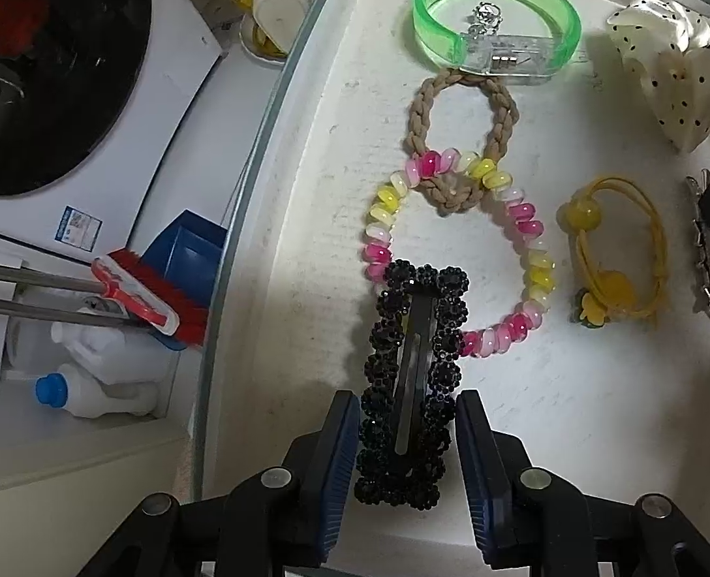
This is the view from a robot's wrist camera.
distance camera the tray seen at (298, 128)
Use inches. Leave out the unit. 6.0
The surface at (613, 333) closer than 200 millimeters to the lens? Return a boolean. true
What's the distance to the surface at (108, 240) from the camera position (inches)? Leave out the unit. 29.2
